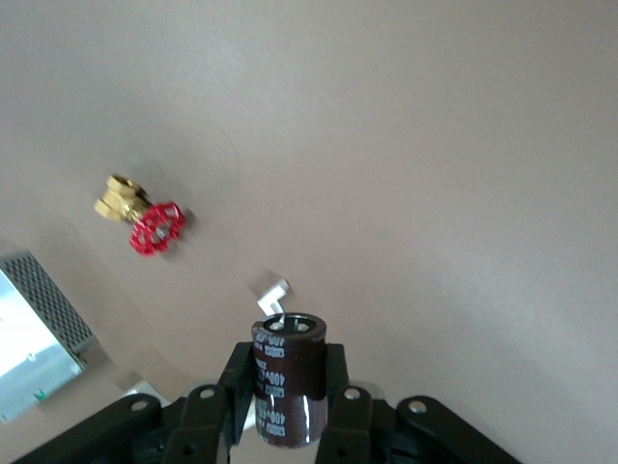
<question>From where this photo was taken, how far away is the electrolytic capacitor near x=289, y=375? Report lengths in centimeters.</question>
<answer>13.6 centimeters</answer>
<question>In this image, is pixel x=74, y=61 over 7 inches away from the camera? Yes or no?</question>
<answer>Yes</answer>
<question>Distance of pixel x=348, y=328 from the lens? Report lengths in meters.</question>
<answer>0.353 meters</answer>
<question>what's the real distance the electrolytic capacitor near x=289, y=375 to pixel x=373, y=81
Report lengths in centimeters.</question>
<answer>26.4 centimeters</answer>
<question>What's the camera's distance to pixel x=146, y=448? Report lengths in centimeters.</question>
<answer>10.5 centimeters</answer>
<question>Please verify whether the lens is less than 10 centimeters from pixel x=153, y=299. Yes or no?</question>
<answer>No</answer>
